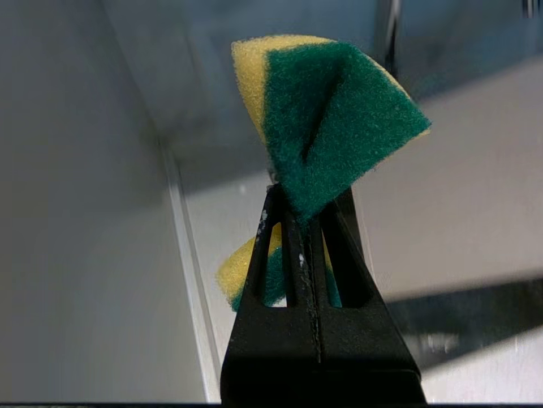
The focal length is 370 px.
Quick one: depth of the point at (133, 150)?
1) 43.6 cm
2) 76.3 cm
1) 43.6 cm
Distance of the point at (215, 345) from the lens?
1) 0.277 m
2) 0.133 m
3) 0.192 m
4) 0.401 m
4) 0.401 m
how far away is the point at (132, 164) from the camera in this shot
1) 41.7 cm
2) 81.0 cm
1) 41.7 cm
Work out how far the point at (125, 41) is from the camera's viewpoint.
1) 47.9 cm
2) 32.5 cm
1) 47.9 cm
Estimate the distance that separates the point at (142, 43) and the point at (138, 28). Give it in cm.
2.1 cm
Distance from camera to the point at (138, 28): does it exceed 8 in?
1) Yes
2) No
1) Yes
